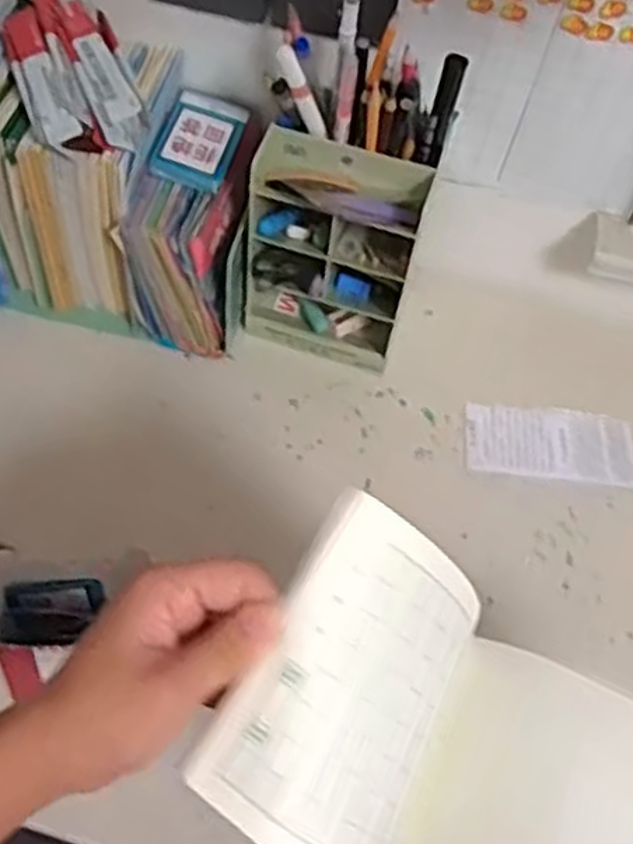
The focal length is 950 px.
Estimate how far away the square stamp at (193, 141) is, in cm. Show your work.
Edges: (215, 97), (180, 184)
Actual span ≈ 7.1 cm
Apparent span = sqrt((215 - 180)^2 + (184 - 97)^2) = 94 px
Distance from the camera = focal length * actual span / apparent span = 950 * 7.1 / 94 = 71.8 cm
